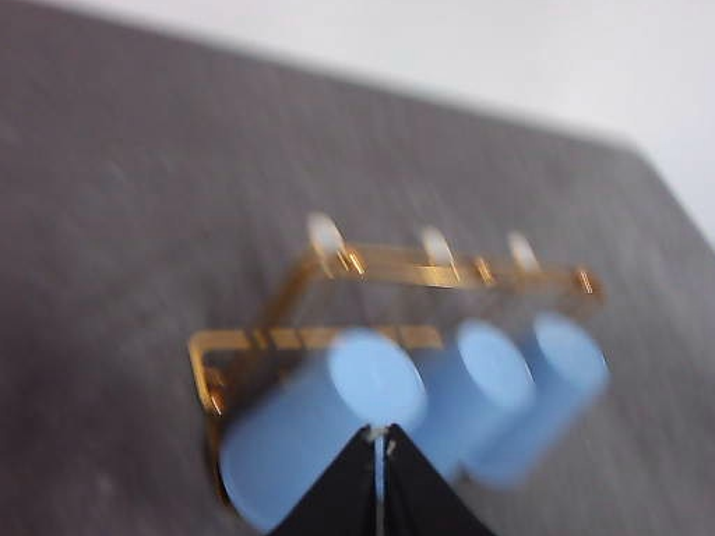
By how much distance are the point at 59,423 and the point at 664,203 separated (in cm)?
95.3

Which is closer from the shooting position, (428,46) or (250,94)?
(250,94)

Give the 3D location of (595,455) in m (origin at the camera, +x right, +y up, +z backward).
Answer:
(0.222, -0.176, -0.580)

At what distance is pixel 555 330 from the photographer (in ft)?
1.378

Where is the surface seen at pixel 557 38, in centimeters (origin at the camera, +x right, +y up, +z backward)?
(27.3, 31.3, -87.4)

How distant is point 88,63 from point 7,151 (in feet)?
0.475

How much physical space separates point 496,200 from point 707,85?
0.546 meters

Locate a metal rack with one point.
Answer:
[397,268]

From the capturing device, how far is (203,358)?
17.93 inches

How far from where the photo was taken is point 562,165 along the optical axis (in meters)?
0.935

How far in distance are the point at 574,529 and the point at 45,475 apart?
1.310ft

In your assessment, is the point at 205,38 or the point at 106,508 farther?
the point at 205,38

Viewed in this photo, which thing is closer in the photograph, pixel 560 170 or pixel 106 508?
pixel 106 508

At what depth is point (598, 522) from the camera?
0.530 meters

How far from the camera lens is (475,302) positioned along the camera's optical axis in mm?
639

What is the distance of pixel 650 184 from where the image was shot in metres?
1.044

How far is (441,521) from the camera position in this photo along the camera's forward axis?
0.275 feet

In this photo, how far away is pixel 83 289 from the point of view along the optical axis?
0.448 meters
